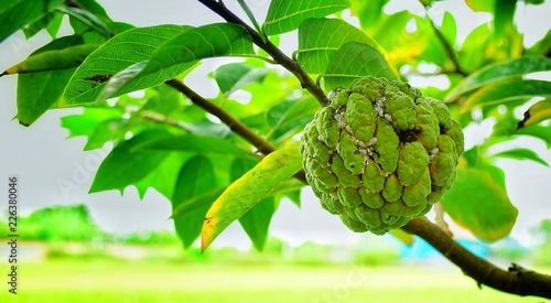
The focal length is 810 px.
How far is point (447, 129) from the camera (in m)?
0.444
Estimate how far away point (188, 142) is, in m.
0.615
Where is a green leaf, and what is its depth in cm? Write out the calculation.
Position in the image: (119, 62)
Opposite edges: (61, 103), (190, 26)
Apparent size = √((190 - 61)² + (103 - 26)²) = 150 px
Real size ≈ 7.5 cm
Depth = focal length × real size / apparent size = 810 × 7.5 / 150 = 40.5 cm
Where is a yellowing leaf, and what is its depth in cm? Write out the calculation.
Position in the image: (250, 191)
Opposite edges: (201, 235), (298, 148)
Apparent size = √((298 - 201)² + (235 - 148)²) = 130 px
Real size ≈ 7.4 cm
Depth = focal length × real size / apparent size = 810 × 7.4 / 130 = 46.1 cm
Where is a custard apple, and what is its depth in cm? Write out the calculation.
Position in the image: (380, 153)
Opposite edges: (306, 179), (460, 127)
Apparent size = √((460 - 306)² + (179 - 127)²) = 163 px
Real size ≈ 8.5 cm
Depth = focal length × real size / apparent size = 810 × 8.5 / 163 = 42.2 cm
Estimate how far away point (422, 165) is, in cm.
42.3
